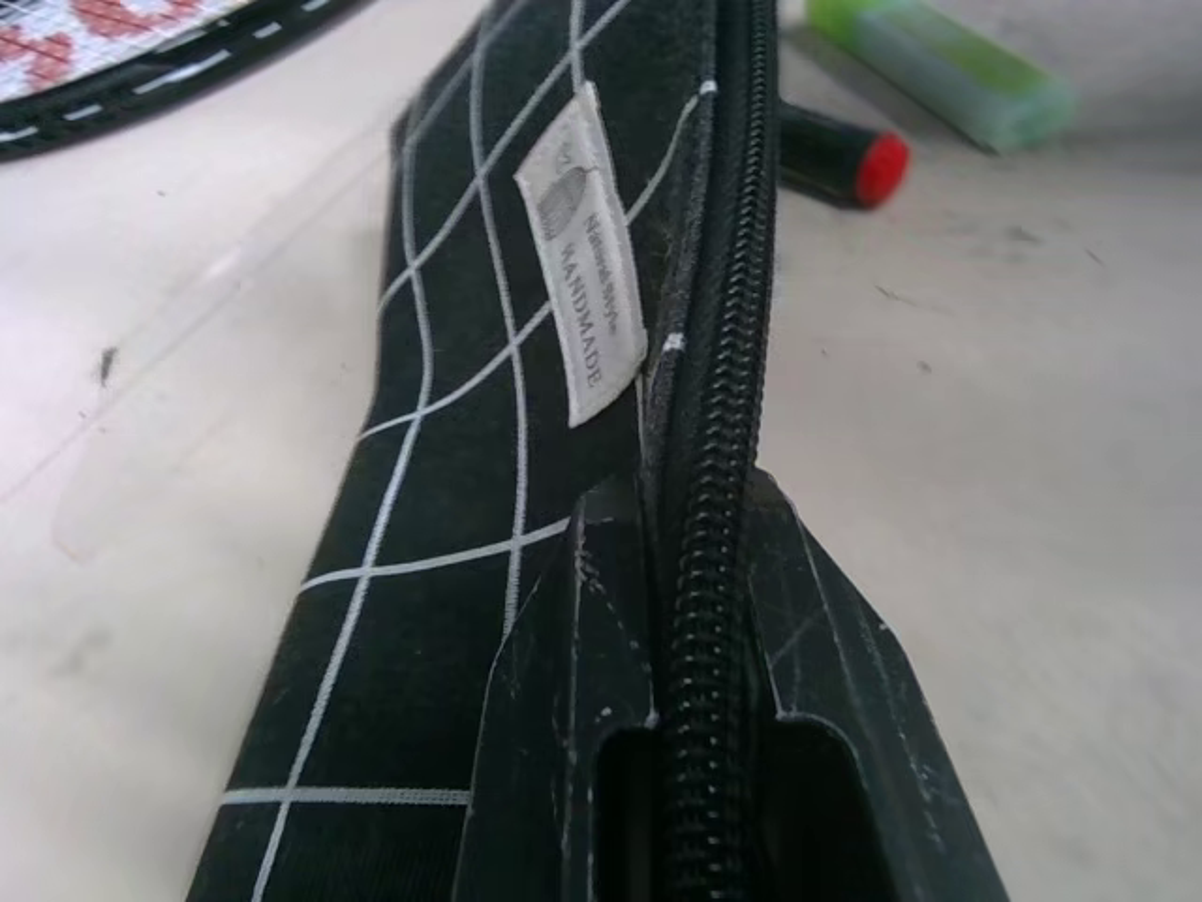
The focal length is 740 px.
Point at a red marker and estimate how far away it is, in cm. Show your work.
Pixel: (846, 160)
Edge pixels: (825, 200), (848, 123)
Span in the image = √((848 − 825)² + (200 − 123)²) = 80 px
Real span ≈ 2.0 cm
Distance = focal length × real span ÷ span in the image = 740 × 2.0 ÷ 80 = 18.5 cm
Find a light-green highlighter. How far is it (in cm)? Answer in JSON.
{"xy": [958, 72], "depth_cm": 21.0}
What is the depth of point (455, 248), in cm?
17.5
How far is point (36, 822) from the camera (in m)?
0.126
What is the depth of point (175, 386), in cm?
19.7
